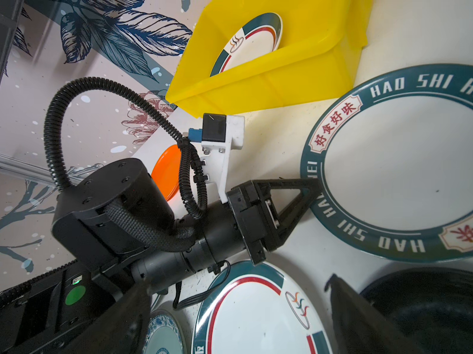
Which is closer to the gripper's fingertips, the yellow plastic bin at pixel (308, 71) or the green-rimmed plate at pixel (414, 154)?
The green-rimmed plate.
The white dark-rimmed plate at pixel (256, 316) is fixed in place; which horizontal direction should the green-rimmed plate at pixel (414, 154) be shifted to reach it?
Left.
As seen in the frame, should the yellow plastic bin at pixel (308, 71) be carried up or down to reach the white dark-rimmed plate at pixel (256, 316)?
Down.
